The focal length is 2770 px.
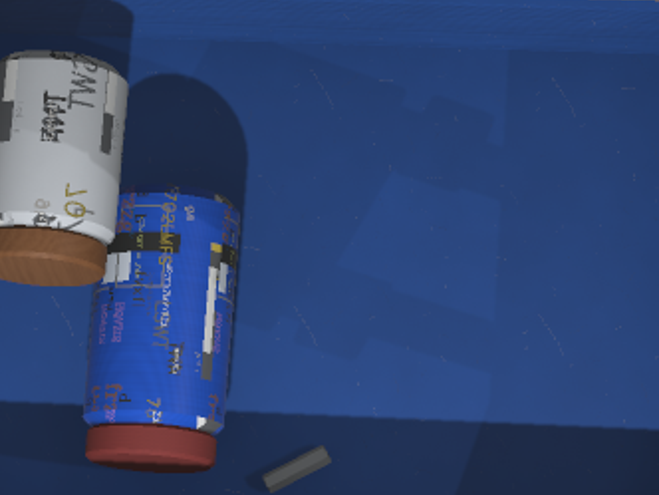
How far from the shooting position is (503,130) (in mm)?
1380

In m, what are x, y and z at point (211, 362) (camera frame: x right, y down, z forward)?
(-0.056, 0.055, 1.318)

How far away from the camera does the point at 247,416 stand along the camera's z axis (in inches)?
53.64

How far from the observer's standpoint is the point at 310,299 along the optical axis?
1.372m

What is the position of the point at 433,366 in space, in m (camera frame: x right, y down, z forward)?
(0.051, 0.058, 1.357)

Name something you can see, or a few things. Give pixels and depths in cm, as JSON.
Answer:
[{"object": "jar", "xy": [161, 330], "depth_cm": 130.9}]

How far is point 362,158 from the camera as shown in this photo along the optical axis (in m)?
1.386

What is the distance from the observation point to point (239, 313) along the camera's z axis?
1.375 metres

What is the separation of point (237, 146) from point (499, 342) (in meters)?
0.167

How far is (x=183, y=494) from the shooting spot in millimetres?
1357

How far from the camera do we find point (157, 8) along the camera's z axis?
1365mm

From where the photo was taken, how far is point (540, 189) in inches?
53.97
